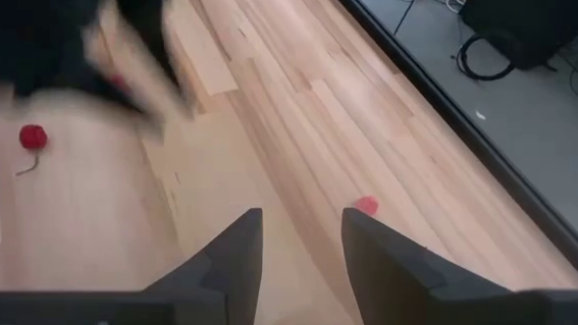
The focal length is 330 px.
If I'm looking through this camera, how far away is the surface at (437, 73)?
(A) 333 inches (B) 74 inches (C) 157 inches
B
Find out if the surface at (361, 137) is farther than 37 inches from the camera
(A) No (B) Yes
A
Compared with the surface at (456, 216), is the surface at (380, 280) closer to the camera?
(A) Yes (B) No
A
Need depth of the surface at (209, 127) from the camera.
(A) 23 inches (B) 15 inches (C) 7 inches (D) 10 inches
B
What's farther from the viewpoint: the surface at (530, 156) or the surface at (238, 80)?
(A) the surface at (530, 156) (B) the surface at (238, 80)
A
